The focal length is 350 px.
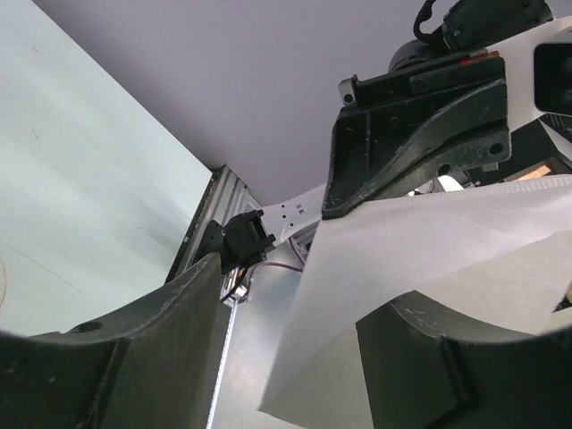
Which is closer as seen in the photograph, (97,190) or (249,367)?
(97,190)

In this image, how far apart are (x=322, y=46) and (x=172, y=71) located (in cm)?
32.4

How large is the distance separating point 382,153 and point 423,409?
15.4 centimetres

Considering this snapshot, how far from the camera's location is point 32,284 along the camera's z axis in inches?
15.86

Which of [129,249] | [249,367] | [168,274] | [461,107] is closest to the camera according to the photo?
[461,107]

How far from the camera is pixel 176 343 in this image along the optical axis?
3.53 inches

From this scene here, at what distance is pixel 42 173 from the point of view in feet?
1.569

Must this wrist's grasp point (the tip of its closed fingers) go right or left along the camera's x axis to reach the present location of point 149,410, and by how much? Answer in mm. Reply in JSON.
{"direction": "left", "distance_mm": 28}

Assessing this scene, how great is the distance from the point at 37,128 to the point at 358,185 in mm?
530

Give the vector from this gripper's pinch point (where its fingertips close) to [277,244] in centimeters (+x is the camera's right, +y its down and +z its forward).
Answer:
(-1.7, 2.8, 43.0)

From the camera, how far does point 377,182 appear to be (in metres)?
0.188

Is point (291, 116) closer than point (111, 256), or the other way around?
point (111, 256)

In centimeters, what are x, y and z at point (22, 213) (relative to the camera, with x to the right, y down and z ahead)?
(-33.3, -0.5, 43.2)

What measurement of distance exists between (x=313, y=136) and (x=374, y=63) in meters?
0.207

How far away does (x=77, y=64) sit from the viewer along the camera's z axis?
637 mm

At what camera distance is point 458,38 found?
0.249 metres

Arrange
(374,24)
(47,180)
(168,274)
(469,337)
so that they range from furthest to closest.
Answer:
(374,24)
(168,274)
(47,180)
(469,337)

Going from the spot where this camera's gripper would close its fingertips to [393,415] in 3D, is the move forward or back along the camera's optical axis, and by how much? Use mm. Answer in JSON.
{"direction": "back", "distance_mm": 61}

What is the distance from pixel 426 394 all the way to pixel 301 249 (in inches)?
36.66

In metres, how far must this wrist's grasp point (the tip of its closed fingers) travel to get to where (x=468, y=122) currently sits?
0.135

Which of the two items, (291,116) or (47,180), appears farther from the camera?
(291,116)

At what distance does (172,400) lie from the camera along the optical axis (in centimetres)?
8.7

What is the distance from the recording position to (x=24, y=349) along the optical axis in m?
0.043

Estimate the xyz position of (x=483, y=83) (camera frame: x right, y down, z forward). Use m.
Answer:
(0.108, -0.074, 0.192)

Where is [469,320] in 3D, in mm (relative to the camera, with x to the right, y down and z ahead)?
(40, 23, 76)

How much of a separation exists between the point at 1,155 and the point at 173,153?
0.329 m

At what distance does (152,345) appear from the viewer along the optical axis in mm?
74
